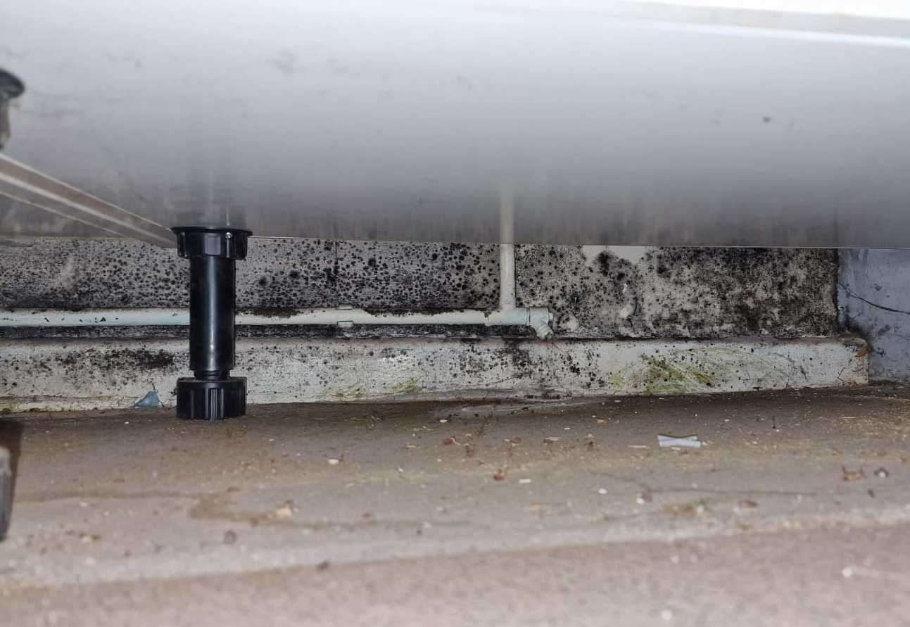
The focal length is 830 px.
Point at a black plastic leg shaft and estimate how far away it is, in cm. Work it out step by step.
Pixel: (211, 323)
Opposite edges: (211, 229), (211, 419)
Apparent size = 419 - 229 = 190 px
Actual size ≈ 15.0 cm
Distance = focal length · actual size / apparent size = 830 · 15.0 / 190 = 65.5 cm
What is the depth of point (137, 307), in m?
0.770
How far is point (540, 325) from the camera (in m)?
0.822
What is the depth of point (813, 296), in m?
0.887
